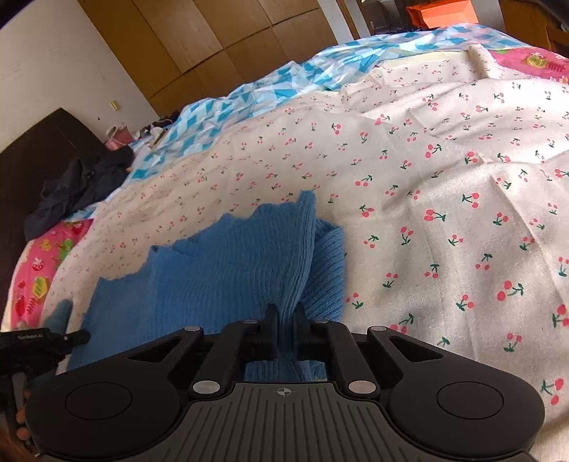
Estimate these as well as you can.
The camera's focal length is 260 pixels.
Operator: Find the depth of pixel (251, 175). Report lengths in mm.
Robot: It's 356 mm away.
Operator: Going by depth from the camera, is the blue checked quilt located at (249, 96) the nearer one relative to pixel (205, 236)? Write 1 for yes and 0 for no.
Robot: 0
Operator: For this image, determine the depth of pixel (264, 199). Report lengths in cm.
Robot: It's roughly 30.5 cm from the lens.
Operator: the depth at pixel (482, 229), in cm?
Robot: The depth is 15.0 cm.
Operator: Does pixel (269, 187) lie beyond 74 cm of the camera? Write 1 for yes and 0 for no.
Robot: 0
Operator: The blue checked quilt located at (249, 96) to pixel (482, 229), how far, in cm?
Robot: It comes to 69.3 cm.
